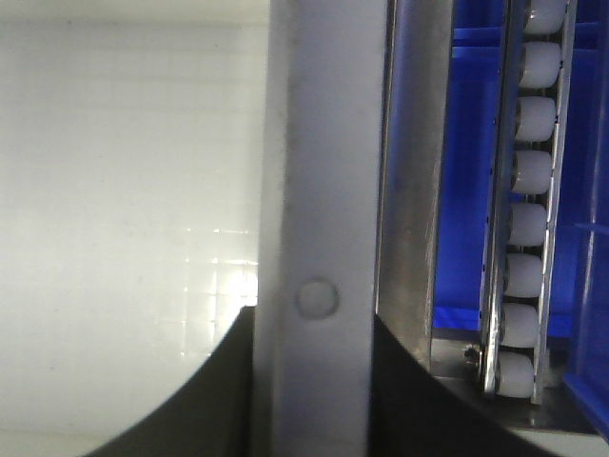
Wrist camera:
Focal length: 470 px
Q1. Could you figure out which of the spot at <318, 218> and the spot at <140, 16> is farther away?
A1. spot at <140, 16>

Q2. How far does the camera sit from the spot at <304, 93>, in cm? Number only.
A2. 7.4

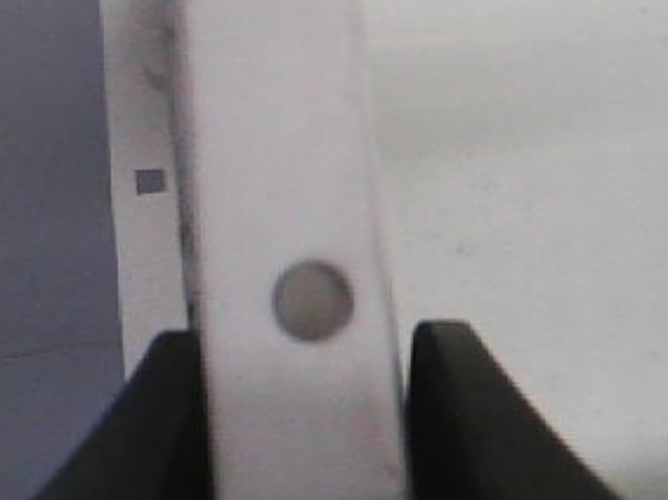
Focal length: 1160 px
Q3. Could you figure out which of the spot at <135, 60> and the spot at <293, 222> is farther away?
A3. spot at <135, 60>

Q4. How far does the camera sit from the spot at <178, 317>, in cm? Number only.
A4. 32.5

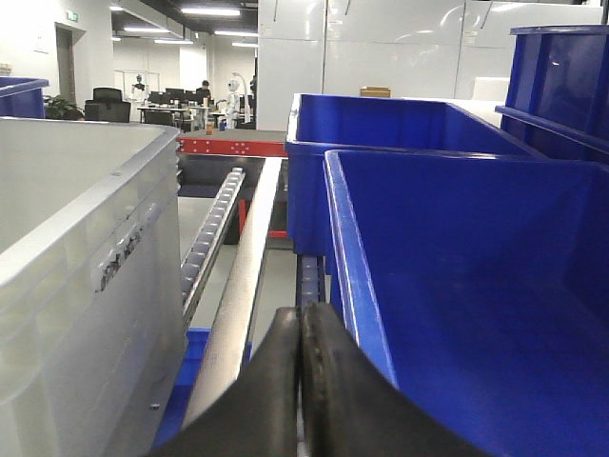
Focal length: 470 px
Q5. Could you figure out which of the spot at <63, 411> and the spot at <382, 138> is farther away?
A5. spot at <382, 138>

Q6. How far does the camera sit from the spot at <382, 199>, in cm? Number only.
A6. 59.2

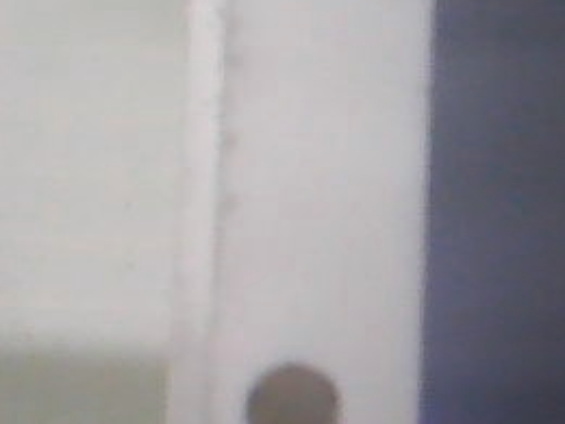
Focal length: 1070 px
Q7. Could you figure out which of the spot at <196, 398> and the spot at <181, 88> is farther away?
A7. spot at <181, 88>

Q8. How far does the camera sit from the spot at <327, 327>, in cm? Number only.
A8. 7.9

